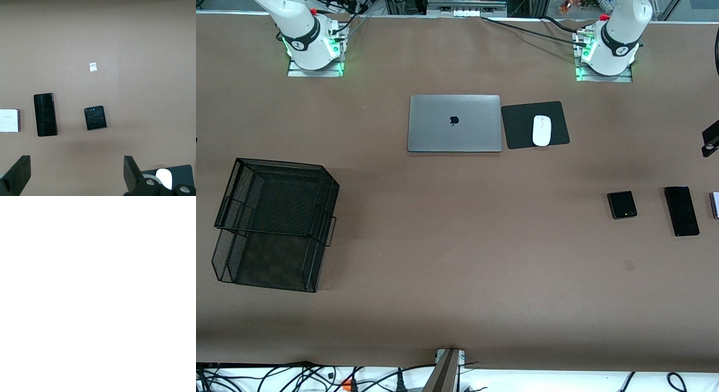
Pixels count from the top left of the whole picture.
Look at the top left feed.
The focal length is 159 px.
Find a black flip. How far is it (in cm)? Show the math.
Position in the image: (95, 117)
Opposite edges: (93, 106), (97, 129)
Apparent size = sqrt((97 - 93)**2 + (129 - 106)**2) = 23 px
Physical size ~ 8.4 cm
Depth = focal length * physical size / apparent size = 159 * 8.4 / 23 = 58.1 cm
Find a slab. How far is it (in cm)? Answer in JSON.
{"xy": [45, 114], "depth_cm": 58.3}
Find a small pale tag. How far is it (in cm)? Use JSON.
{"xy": [92, 67], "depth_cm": 56.6}
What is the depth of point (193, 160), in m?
0.576
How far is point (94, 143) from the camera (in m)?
0.589
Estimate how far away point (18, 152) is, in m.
0.606
